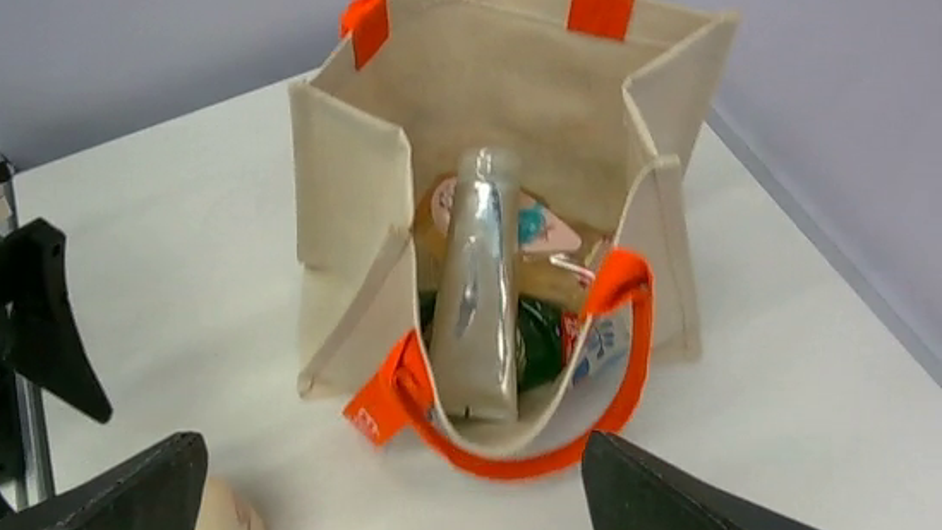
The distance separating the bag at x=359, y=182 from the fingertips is 32.6 centimetres.
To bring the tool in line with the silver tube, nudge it right.
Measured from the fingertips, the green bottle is 38.1 centimetres away.
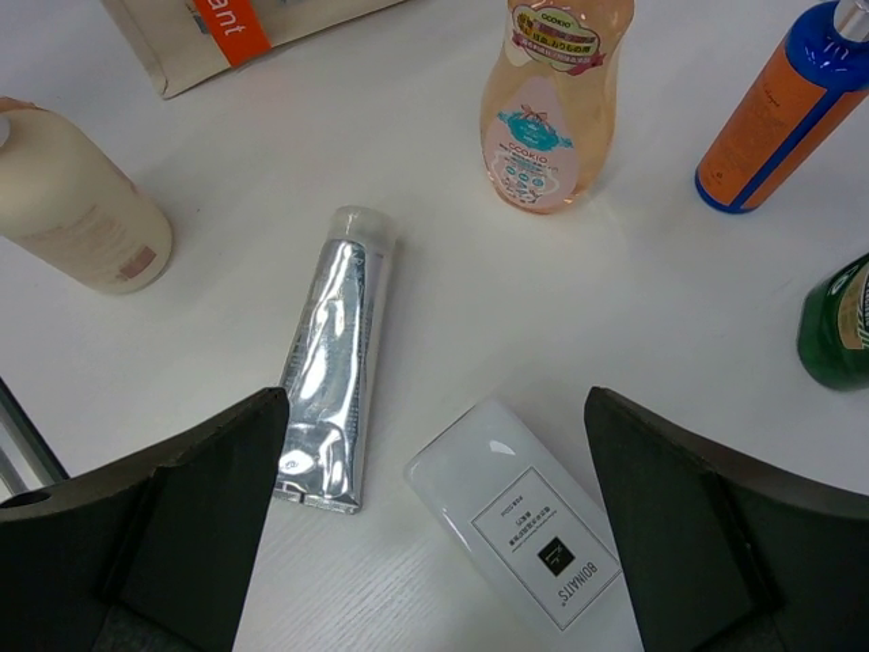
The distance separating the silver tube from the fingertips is 20.8 centimetres.
